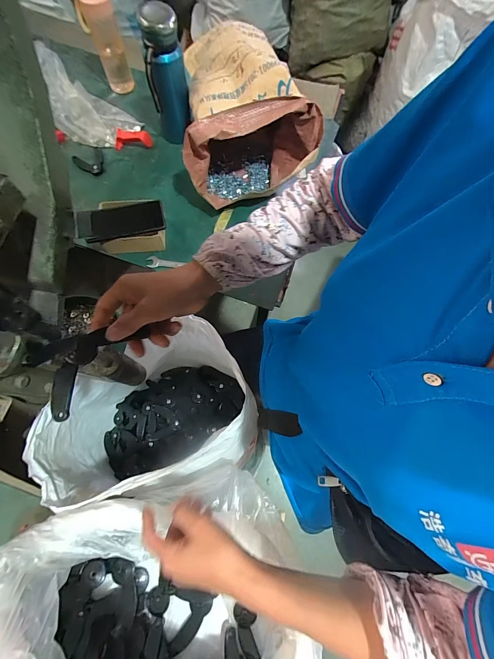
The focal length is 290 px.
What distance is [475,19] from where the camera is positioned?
78.7cm

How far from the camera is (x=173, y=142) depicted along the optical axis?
2.306ft

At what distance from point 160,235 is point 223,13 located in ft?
3.751

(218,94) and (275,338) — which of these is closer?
(275,338)

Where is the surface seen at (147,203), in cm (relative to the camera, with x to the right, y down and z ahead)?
(-19.9, -25.3, 57.8)

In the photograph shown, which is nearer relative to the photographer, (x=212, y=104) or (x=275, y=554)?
(x=275, y=554)

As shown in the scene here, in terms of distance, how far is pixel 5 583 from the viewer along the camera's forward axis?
30.0cm

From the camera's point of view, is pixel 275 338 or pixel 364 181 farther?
pixel 275 338

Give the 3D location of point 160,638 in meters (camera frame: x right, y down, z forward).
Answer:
(-0.124, 0.445, 0.416)

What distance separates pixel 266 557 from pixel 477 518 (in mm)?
349

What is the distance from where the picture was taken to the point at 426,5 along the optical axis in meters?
0.831

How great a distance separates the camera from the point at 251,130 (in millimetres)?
548

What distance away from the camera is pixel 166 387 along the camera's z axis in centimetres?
76.3

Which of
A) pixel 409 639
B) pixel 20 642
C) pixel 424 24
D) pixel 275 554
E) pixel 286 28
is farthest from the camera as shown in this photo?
pixel 286 28

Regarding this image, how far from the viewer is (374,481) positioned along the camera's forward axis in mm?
228

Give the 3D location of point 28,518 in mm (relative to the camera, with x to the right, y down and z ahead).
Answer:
(-333, 289, 441)

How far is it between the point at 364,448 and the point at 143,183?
0.706 metres

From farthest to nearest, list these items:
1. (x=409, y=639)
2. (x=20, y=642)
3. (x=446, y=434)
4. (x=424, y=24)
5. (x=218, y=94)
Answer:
(x=424, y=24) → (x=218, y=94) → (x=20, y=642) → (x=409, y=639) → (x=446, y=434)

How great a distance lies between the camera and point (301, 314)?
169.7 centimetres

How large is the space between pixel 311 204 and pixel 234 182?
45.7 centimetres

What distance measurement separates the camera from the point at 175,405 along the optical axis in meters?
0.716

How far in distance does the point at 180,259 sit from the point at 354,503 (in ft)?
1.747

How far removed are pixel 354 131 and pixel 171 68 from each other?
1.827 metres
